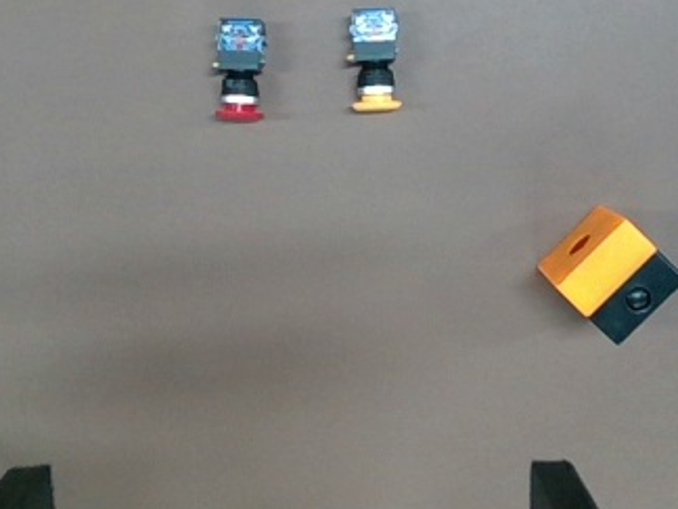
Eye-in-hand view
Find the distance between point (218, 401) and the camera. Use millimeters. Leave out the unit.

703

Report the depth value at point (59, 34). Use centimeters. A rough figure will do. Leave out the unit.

64

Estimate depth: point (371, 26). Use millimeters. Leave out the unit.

609

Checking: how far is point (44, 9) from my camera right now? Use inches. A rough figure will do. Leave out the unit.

25

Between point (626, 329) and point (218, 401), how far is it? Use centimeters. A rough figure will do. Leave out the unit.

34

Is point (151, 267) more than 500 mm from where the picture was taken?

Yes

